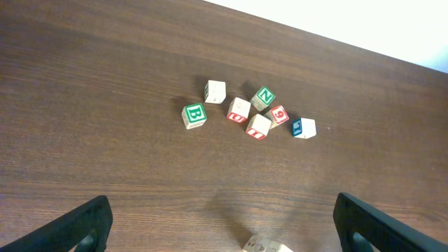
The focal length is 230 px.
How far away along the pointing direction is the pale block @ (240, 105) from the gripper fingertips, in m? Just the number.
0.299
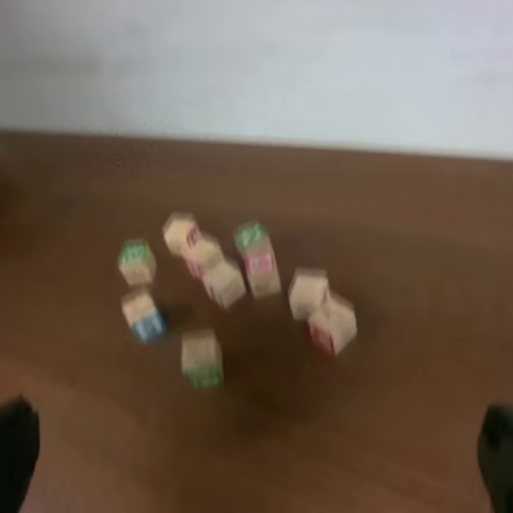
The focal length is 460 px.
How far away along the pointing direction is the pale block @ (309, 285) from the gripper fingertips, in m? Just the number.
0.312
